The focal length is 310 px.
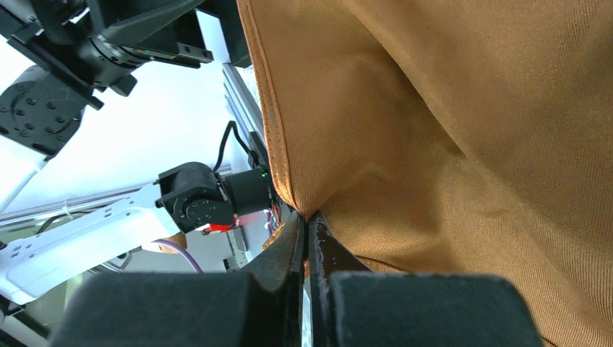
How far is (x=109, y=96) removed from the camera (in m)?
0.573

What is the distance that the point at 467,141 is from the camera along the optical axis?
13.8 centimetres

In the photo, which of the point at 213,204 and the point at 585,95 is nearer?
the point at 585,95

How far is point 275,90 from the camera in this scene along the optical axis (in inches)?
5.08

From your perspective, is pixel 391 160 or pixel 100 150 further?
pixel 100 150

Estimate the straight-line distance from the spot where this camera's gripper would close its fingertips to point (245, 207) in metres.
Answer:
0.299

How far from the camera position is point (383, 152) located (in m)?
0.153

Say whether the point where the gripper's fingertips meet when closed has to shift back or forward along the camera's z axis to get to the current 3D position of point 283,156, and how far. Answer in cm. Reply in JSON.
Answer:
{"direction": "back", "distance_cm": 2.1}

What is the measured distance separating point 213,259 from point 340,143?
2.379 meters

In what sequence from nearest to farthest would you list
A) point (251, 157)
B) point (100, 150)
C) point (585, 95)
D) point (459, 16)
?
point (585, 95), point (459, 16), point (251, 157), point (100, 150)

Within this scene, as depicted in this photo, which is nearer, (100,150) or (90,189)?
(100,150)

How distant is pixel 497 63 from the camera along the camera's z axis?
0.125 meters

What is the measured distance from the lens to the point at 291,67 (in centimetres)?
13.5

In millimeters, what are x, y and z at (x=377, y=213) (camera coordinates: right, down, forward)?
(34, 18, 154)

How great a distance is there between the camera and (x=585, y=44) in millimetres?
98

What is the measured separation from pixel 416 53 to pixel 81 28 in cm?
28.6

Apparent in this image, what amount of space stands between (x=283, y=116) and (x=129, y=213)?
33.2 cm

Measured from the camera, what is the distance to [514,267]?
0.140 m

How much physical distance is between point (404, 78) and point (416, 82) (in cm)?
1.9

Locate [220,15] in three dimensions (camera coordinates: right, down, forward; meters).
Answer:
(-0.085, -0.154, 0.296)

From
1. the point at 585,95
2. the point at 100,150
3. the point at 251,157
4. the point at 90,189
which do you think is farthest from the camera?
the point at 90,189

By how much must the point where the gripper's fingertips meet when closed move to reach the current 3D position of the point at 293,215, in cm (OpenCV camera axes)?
(-0.6, -0.2, -1.7)

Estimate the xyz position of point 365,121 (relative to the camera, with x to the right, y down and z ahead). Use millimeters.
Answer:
(26, -26, 148)

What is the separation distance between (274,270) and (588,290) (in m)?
0.114

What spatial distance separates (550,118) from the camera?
114 millimetres

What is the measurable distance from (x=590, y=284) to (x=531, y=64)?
8.1 centimetres

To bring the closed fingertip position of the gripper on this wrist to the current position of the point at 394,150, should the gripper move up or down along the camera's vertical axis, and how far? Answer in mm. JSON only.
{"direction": "up", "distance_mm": 32}
